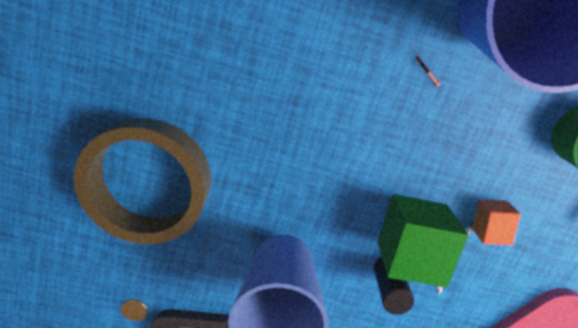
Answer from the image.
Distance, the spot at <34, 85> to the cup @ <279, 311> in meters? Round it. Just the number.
0.25
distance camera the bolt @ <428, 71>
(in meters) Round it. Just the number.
0.29
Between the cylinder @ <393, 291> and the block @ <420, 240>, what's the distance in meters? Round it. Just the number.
0.05
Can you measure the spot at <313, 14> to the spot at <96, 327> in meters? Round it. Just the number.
0.34
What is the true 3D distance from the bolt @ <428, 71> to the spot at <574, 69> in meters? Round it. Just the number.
0.09
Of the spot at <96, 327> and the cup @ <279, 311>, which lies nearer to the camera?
cup @ <279, 311>
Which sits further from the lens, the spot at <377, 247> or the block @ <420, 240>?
spot at <377, 247>
